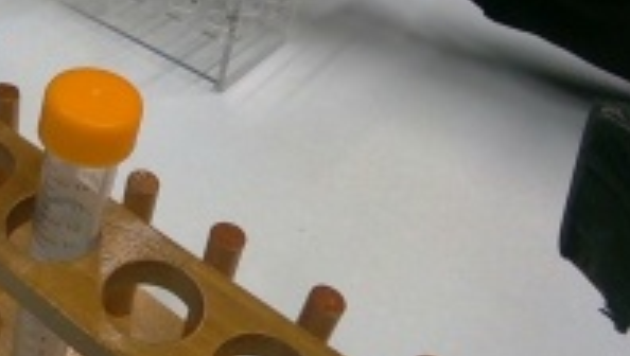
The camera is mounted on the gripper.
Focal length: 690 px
Query: Is the gap between the camera and point [504, 341] smaller than 63 cm? Return a boolean.
Result: True
Query: What's the range from the camera to the orange-capped tube at pixel [90, 116]? A rough figure will do.
Result: 13 cm.
Query: What is the true 3D distance from the orange-capped tube at pixel [90, 116] to point [447, 106]? A rough figure will do.
Result: 31 cm.
Query: How far does the camera sit from point [135, 36]? A rough figure will do.
Result: 38 cm.
